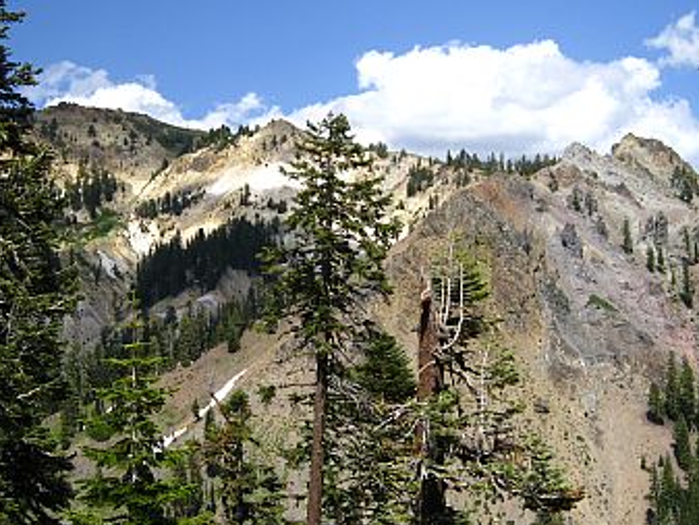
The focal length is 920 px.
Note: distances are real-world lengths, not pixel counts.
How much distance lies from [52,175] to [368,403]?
10362mm

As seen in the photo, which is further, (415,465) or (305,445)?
(305,445)

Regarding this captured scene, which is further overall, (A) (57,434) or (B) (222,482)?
(B) (222,482)

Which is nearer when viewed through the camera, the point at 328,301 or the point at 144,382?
the point at 144,382

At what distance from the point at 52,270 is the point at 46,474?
196 inches

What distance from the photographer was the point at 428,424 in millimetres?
17046

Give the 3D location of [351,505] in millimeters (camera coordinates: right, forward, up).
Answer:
(21, 19925, -5125)

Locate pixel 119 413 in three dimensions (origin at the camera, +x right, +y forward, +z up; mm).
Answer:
(-4495, 17913, -2933)

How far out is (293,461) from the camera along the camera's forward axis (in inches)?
930

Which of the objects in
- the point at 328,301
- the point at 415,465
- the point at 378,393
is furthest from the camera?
the point at 378,393

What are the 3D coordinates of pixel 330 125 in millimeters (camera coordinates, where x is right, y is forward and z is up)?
(-459, 21861, 3302)

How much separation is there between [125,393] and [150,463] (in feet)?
4.89

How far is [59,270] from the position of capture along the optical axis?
23785 mm

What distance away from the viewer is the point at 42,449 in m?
22.2

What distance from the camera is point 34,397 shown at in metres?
19.9

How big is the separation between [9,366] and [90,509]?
137 inches

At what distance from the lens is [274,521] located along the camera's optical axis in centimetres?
2920

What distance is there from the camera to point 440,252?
18896mm

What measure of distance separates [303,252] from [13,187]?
6.81 metres

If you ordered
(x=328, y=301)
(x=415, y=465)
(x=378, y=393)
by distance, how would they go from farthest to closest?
(x=378, y=393)
(x=328, y=301)
(x=415, y=465)

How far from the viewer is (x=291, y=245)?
2272 centimetres

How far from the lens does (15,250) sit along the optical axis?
19.3 metres

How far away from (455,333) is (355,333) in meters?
4.07
